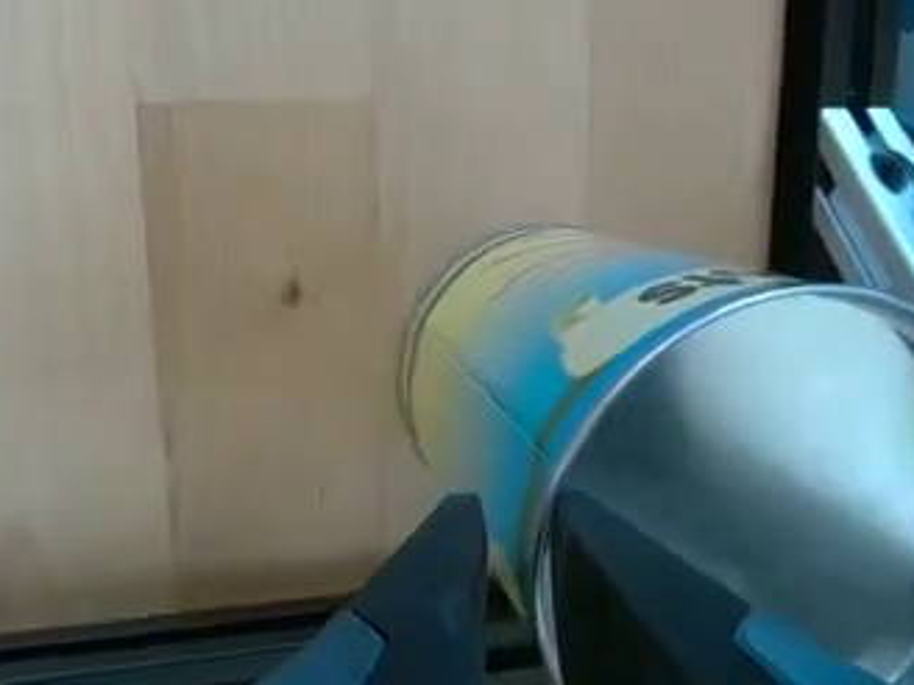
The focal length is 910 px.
Operator: How far forward along the gripper's pointing direction does the yellow-sided can @ 642,352 sit relative to the gripper's fingertips? Tell me briefly.
Robot: 1.2 cm forward.
Operator: Horizontal and vertical move so the jaws point at the yellow-sided can @ 642,352? Answer in a sentence.
Robot: Jog 1.8 cm to the right and 1.9 cm up.
